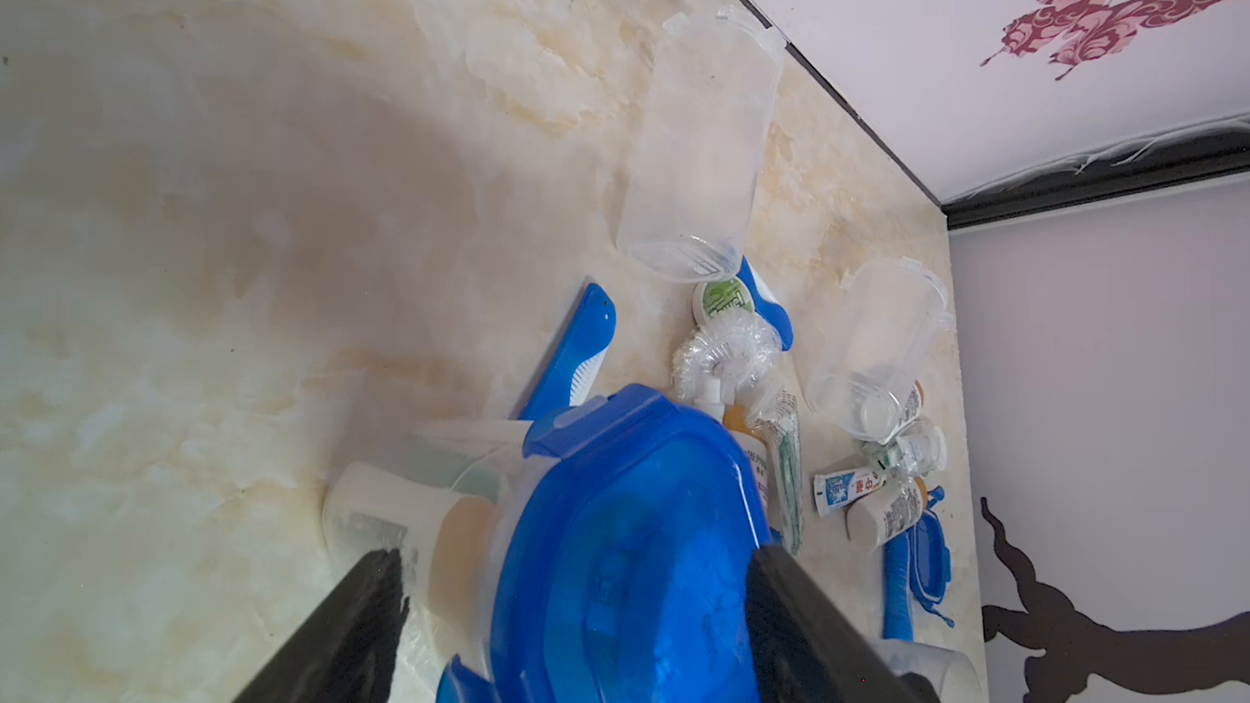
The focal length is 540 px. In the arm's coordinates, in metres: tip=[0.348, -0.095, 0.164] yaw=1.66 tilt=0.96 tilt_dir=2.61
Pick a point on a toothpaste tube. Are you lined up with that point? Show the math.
Toothpaste tube: at (848, 485)
Where the gripper would land if lowered vertically: (545, 572)
Error right in the image ≈ 0.414 m
Error up in the image ≈ -0.019 m (as if seen from straight overhead; perspective puts the point's pixel above the landing spot)
Image right, in the arm's axes = (cos(yaw), sin(yaw)) = (cos(1.66), sin(1.66)) = (-0.089, 0.996)
Image up, in the arm's axes = (-sin(yaw), cos(yaw)) = (-0.996, -0.089)
Move = error right × image right + error up × image up = 0.414 × (-0.089, 0.996) + (-0.019) × (-0.996, -0.089) = (-0.018, 0.414) m
Target = tip + move = (0.348, -0.095) + (-0.018, 0.414) = (0.330, 0.319) m
Distance to move = √((-0.018)² + 0.414²) = 0.414 m
Lined up (within 0.02 m)? 0.414 ≥ 0.02, so no
